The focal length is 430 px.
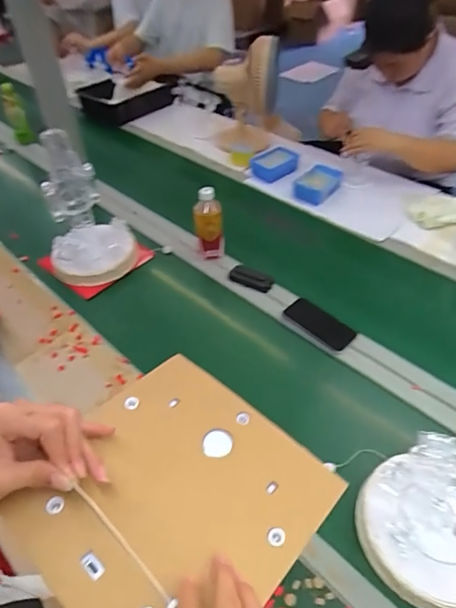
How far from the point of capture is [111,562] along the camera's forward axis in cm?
31.7

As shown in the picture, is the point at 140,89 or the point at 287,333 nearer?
the point at 287,333

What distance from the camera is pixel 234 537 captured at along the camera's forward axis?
13.62 inches

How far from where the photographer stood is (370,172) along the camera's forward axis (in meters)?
1.398

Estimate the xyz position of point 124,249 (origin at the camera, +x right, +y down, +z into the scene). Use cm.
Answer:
(-25.2, -13.2, 104.6)

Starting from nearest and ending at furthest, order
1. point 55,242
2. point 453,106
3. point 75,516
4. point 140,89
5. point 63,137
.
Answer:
point 75,516
point 63,137
point 55,242
point 453,106
point 140,89

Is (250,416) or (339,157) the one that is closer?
(250,416)

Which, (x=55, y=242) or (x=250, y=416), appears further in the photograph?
(x=55, y=242)

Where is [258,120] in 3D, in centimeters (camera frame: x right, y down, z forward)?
(11.0, -66.7, 156.0)

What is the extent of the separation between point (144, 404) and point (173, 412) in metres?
0.030

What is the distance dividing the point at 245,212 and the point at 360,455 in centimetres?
77.4

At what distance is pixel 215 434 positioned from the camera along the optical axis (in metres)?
0.401

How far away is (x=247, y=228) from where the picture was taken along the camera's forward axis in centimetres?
121.1

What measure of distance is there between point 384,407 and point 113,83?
176.7cm

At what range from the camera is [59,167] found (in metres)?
0.916

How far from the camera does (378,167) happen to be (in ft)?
4.503

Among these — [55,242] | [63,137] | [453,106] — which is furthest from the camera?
[453,106]

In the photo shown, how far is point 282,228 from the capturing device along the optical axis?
3.905 ft

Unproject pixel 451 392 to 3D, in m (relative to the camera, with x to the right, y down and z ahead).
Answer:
(0.409, 0.162, 0.788)

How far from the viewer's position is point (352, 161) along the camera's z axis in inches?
54.28

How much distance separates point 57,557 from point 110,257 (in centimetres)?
78.3

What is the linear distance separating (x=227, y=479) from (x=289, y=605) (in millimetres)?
331

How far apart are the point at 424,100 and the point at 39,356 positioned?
123.6cm
